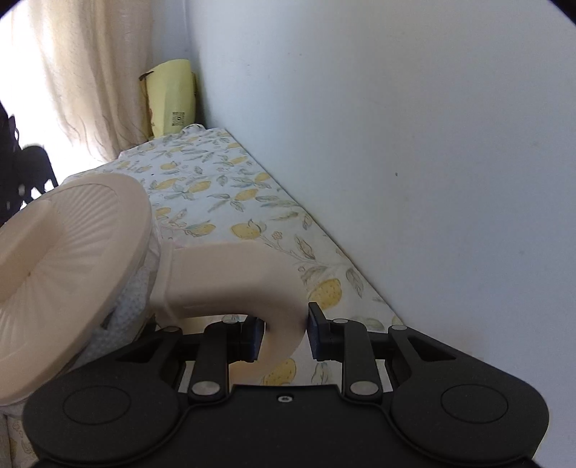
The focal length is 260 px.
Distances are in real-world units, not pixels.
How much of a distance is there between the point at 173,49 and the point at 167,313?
120.4 centimetres

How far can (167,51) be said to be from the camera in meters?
0.806

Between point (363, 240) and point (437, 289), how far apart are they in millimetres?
103

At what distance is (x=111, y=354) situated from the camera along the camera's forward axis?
0.214ft

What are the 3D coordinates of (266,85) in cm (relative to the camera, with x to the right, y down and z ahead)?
(-2.7, -25.6, 35.8)

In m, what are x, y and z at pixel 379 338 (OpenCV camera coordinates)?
(0.034, 0.031, 0.086)

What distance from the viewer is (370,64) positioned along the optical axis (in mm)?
176

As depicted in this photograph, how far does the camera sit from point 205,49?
0.614 metres

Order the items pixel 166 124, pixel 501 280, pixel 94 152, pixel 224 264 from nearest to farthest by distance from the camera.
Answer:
1. pixel 224 264
2. pixel 501 280
3. pixel 166 124
4. pixel 94 152

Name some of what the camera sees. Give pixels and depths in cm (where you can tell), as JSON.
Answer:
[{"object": "white wall", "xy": [396, 126], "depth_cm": 18.4}, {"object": "lid", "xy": [68, 252]}, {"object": "yellow bag", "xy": [171, 97], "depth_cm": 73.6}]

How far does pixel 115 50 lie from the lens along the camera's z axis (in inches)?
25.39

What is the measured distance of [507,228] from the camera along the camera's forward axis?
124 mm

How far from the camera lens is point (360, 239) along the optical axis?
28.4cm

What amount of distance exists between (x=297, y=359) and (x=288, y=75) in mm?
331

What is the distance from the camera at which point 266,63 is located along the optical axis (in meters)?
0.331

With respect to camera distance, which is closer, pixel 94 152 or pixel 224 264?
pixel 224 264

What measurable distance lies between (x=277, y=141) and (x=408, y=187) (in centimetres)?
25.9

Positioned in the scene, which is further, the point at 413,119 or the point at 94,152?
the point at 94,152
